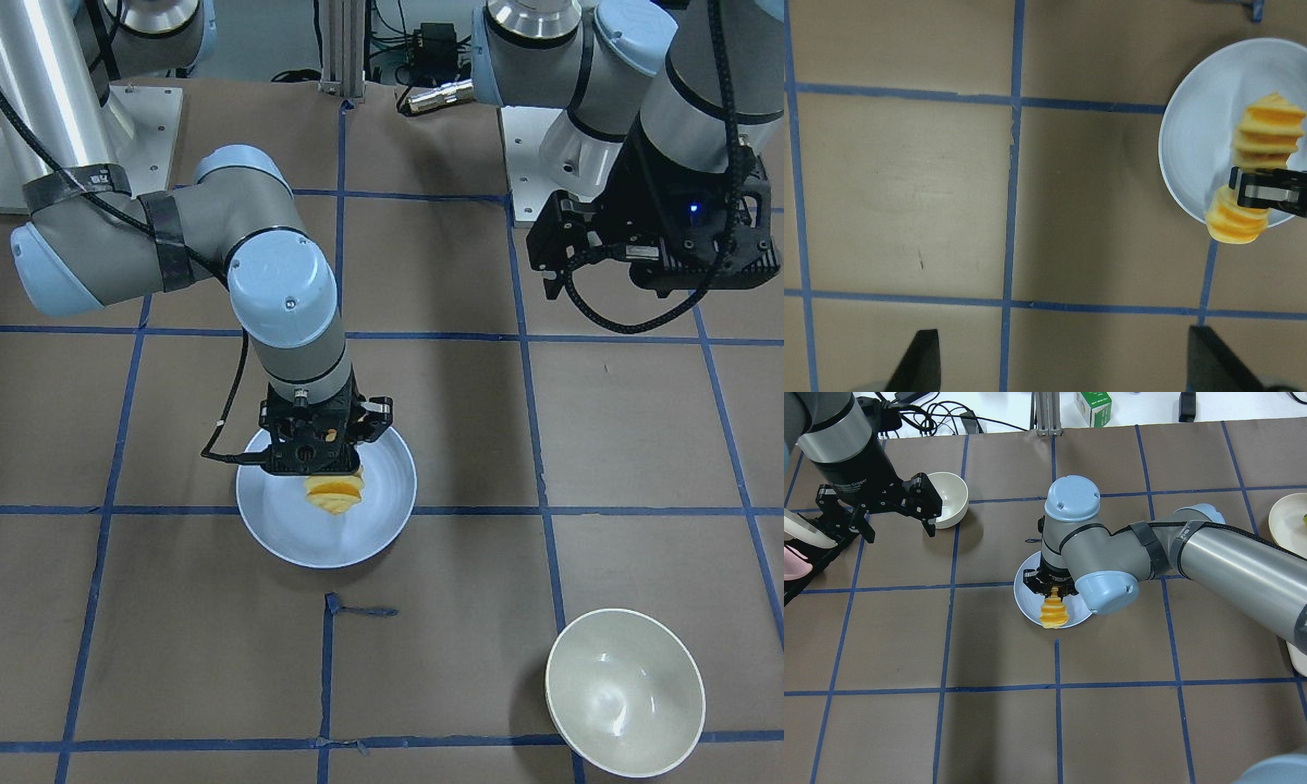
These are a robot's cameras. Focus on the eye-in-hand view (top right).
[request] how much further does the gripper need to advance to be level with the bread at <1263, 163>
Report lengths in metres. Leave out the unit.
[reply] 0.229
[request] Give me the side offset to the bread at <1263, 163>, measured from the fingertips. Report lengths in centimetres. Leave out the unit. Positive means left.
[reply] -20.5
